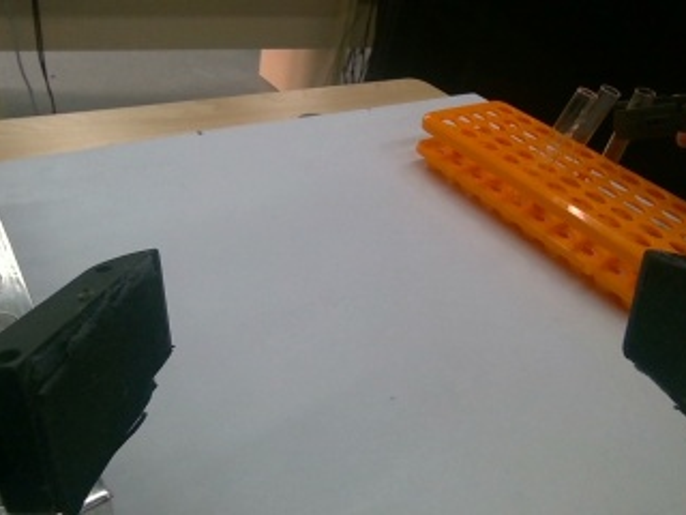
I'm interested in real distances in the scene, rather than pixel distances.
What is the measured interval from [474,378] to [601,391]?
3.10 inches

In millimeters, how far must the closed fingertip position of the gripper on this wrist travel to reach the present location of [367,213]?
249

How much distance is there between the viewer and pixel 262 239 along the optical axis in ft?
1.01

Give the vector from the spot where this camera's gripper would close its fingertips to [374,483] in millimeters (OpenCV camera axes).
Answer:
(2, 91, 87)

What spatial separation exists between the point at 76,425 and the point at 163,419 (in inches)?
5.99

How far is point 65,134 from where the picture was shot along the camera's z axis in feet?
1.28

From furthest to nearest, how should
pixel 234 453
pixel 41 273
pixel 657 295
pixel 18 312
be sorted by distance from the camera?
pixel 41 273, pixel 234 453, pixel 18 312, pixel 657 295

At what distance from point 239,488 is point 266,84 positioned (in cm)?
227.5

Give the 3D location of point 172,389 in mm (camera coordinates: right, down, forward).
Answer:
(-78, 60, 213)

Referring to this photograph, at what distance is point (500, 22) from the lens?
49.00 inches

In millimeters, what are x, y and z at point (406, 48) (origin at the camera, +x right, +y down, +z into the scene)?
(197, -652, 1440)

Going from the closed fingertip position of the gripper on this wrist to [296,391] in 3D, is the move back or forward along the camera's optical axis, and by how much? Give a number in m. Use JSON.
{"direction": "forward", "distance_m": 0.114}

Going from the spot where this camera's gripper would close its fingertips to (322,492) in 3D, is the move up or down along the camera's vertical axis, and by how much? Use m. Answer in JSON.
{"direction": "down", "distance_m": 0.091}

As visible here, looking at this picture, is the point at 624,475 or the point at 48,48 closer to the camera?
the point at 624,475

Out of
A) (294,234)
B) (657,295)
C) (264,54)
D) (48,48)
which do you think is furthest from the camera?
(264,54)

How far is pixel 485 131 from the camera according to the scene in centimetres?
41.7

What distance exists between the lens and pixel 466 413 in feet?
0.78

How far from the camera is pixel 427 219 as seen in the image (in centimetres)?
36.9

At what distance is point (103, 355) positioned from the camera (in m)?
0.07

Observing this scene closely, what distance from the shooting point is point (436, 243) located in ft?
1.14

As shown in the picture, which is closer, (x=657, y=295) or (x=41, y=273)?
(x=657, y=295)

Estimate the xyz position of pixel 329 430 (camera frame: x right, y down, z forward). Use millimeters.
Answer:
(-6, 80, 214)

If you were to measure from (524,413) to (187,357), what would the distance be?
17.6cm

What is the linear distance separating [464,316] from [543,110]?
110.3 cm

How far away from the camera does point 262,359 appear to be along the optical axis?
236mm

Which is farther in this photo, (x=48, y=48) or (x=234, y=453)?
(x=48, y=48)

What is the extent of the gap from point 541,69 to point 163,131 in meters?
1.08
